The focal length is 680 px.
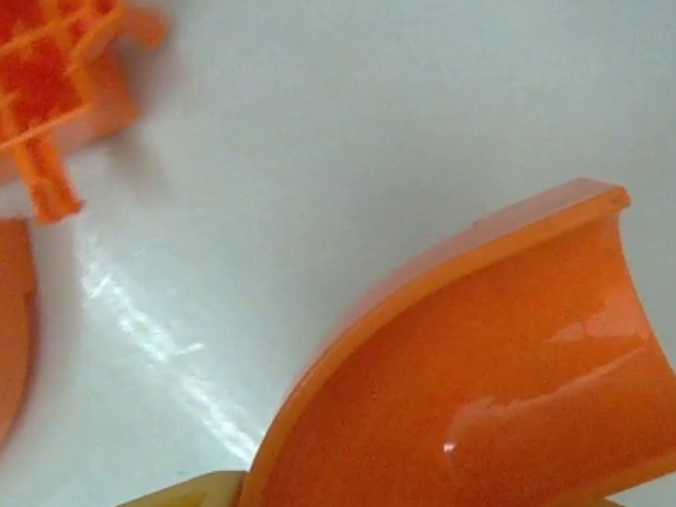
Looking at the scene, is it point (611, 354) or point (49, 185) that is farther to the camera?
point (49, 185)

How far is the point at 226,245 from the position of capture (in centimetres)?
14.3

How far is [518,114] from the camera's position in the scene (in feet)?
0.437

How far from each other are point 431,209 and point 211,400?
0.203ft

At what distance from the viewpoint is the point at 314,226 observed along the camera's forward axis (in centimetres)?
14.0

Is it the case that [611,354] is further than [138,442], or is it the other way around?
[138,442]

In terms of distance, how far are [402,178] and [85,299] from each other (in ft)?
0.237

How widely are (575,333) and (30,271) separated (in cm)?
11.8

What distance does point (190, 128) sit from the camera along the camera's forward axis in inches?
5.58

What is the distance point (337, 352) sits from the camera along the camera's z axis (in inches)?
2.88

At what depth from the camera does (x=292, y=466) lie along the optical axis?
78 mm

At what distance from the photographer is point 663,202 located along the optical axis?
0.131 meters

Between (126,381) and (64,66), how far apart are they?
0.066 m

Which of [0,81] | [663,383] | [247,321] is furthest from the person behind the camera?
[247,321]

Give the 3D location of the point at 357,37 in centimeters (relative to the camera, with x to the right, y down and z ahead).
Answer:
(0.4, -4.3, 13.6)

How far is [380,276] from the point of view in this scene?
0.139 meters

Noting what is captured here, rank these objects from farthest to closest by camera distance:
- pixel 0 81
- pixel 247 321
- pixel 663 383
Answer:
pixel 247 321 > pixel 0 81 > pixel 663 383

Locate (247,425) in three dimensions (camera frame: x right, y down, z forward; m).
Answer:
(-0.019, 0.037, 0.145)

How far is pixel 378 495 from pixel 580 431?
0.079ft

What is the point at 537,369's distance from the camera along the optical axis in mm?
72

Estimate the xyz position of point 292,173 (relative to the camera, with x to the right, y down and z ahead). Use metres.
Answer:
(-0.009, -0.016, 0.140)

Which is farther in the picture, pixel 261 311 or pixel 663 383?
pixel 261 311
